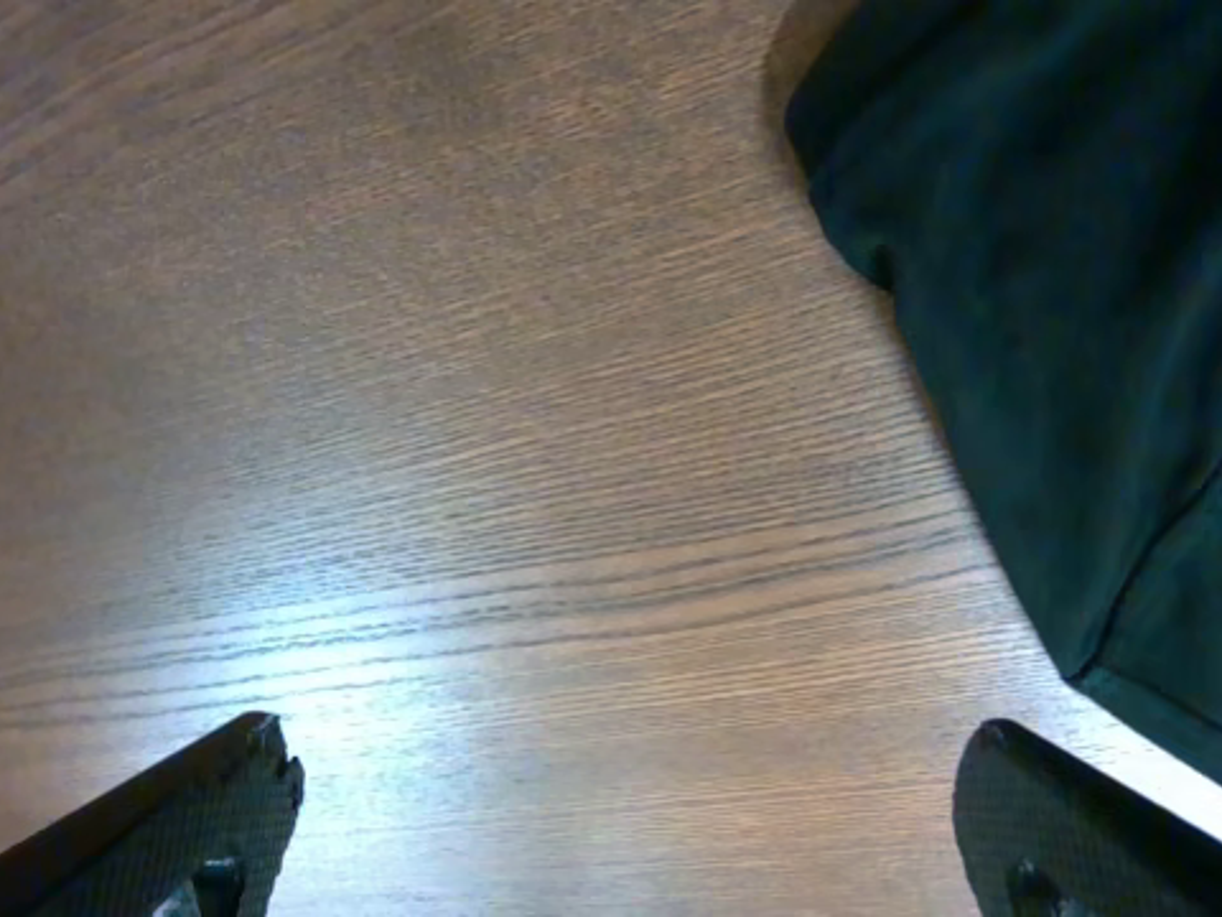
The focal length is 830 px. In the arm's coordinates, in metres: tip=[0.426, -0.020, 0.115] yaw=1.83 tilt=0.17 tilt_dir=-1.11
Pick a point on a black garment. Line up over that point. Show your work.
Black garment: at (1116, 177)
Going straight down, the gripper lands at: (711, 380)
Offset right in the picture ≈ 0.075 m
Offset up in the picture ≈ 0.052 m
Picture right, in the arm's axes = (cos(yaw), sin(yaw)) = (cos(1.83), sin(1.83)) = (-0.256, 0.967)
Picture up, in the arm's axes = (-sin(yaw), cos(yaw)) = (-0.967, -0.256)
Move = offset right × picture right + offset up × picture up = 0.075 × (-0.256, 0.967) + 0.052 × (-0.967, -0.256) = (-0.069, 0.059) m
Goal = tip + move = (0.426, -0.020) + (-0.069, 0.059) = (0.357, 0.039) m
Length of the move = √((-0.069)² + 0.059²) = 0.091 m
Lined up already (within 0.02 m)? 0.091 ≥ 0.02, so no
